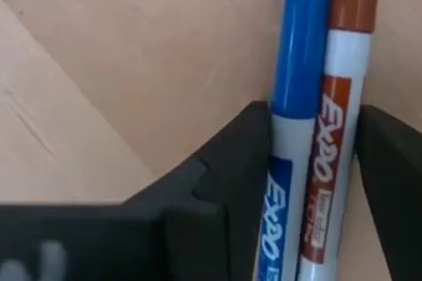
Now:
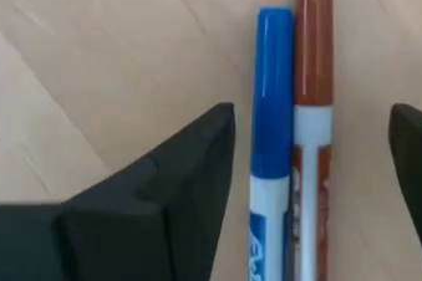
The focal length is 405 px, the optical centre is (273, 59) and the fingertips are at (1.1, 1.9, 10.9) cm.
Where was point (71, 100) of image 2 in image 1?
[56, 41]
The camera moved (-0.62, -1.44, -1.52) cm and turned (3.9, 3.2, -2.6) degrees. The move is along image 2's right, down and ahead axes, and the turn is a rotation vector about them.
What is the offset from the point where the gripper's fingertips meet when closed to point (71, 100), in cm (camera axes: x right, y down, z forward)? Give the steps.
Match in image 1: (56, 41)
Lens distortion: small
Without the rotation = (56, 41) rotated by (-3.9, -3.2, 2.6) degrees = (27, 58)
Shift in x = 27 - 71 = -44 px
Pixels from centre = 27 - 273 = -246 px
Depth = (focal length * move right - pixels from centre * move ahead) / shift = (405 * (-0.62) - (-246) * (-1.52)) / (-44) = (-251.1 - 373.92) / (-44) = -625.02 / (-44) = 14.2 cm
Right of the camera = (x - centre x) * depth / focal length = (71 - 273) * 14.2 / 405 = -7.1 cm
Down from the camera = (y - centre y) * depth / focal length = (100 - 59) * 14.2 / 405 = 1.4 cm
From the fingertips = (right, down, depth) - fingertips = (-7.1, 1.4, 14.2) - (1.1, 1.9, 10.9) = (-8.2, -0.5, 3.3) cm
Between the fingers? no
